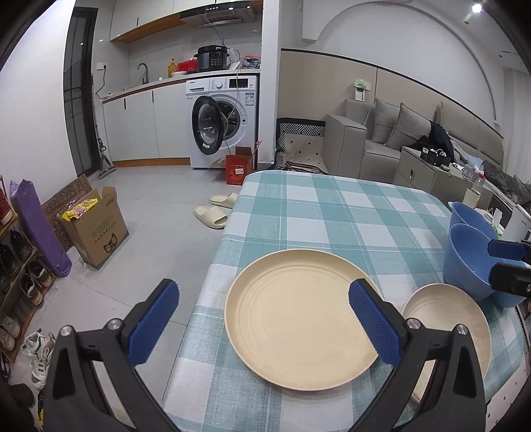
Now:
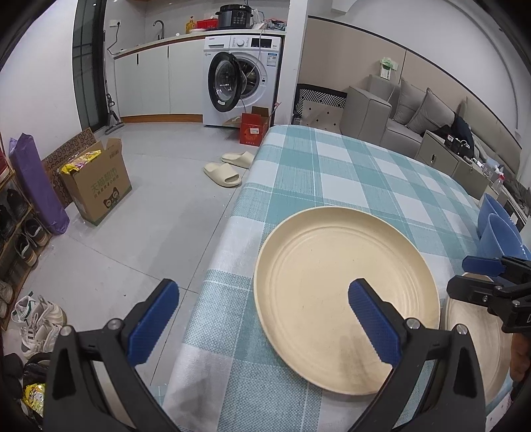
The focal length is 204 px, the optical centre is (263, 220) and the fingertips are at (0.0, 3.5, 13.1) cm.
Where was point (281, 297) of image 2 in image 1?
[247, 322]
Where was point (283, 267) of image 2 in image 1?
[248, 300]
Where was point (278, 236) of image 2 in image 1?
[244, 278]
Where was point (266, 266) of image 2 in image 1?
[235, 301]
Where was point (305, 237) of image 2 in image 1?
[267, 276]
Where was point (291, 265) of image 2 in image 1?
[255, 298]
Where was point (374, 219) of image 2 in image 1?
[328, 255]
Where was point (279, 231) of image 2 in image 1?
[244, 274]
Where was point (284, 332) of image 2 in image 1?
[250, 347]
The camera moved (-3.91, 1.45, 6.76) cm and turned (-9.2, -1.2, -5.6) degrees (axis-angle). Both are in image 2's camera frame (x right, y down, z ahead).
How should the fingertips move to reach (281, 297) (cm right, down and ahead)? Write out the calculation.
Same point in image 1: (247, 322)
Lens distortion: too large to triangulate
Estimated depth: about 16.5 cm
Right of the camera: about 1.5 cm
Down from the camera: about 6.5 cm
Offset = (right, down, depth) - fingertips = (1.5, 6.5, 16.5) - (0.0, 3.5, 13.1) = (1.5, 3.0, 3.4) cm
Between the fingers? no
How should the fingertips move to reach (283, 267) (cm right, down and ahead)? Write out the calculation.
Same point in image 1: (248, 300)
Lens distortion: small
With the camera's turn undone = (248, 300) rotated by (9.2, 1.2, 5.6) degrees = (247, 263)
Parallax in x = 247 - 283 = -36 px
Pixels from centre = 247 - 263 = -16 px
Depth = (focal length * move right - pixels from centre * move ahead) / parallax = (204 * (-3.91) - (-16) * 6.76) / (-36) = (-797.64 - (-108.16)) / (-36) = -689.48 / (-36) = 19.2 cm
Right of the camera = (x - centre x) * depth / focal length = (283 - 263) * 19.2 / 204 = 1.9 cm
Down from the camera = (y - centre y) * depth / focal length = (267 - 220) * 19.2 / 204 = 4.4 cm
Offset = (right, down, depth) - fingertips = (1.9, 4.4, 19.2) - (0.0, 3.5, 13.1) = (1.9, 0.9, 6.1) cm
Between the fingers? no
